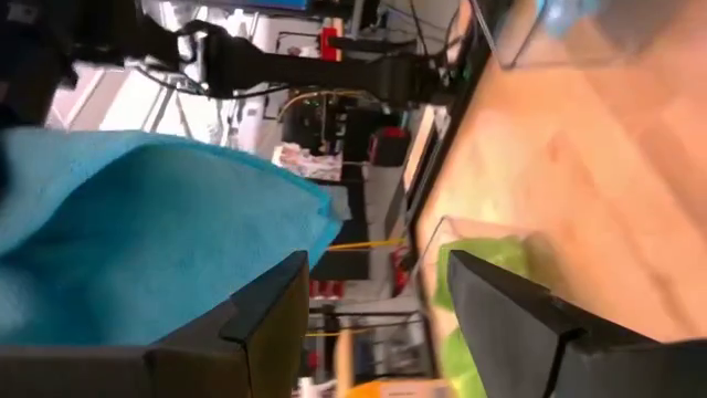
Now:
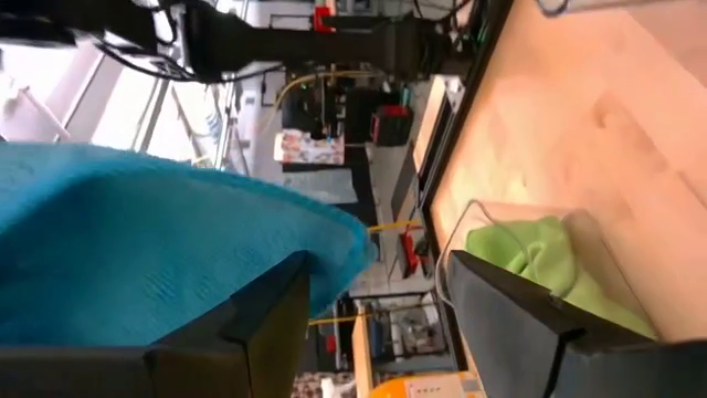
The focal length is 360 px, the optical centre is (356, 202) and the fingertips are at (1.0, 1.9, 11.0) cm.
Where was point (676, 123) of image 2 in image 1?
[606, 161]
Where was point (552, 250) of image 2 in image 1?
[510, 264]
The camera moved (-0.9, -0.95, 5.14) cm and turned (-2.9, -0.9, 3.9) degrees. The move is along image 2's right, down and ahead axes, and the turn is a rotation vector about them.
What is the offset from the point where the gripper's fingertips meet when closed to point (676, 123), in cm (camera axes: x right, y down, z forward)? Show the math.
In image 1: (606, 161)
Lens distortion: small
Without the rotation = (606, 161) rotated by (2.9, 0.9, -3.9) degrees = (613, 124)
Disparity in x = 613 - 676 = -63 px
Pixels from centre = 613 - 356 = 257 px
Depth = (focal length * move right - pixels from centre * move ahead) / disparity = (360 * (-0.9) - 257 * 5.14) / (-63) = (-324 - 1320.98) / (-63) = -1644.98 / (-63) = 26.1 cm
Right of the camera ≈ 23.6 cm
Down from the camera ≈ -5.8 cm
Offset = (right, down, depth) - fingertips = (23.6, -5.8, 26.1) - (1.0, 1.9, 11.0) = (22.6, -7.7, 15.1) cm
Between the fingers? no
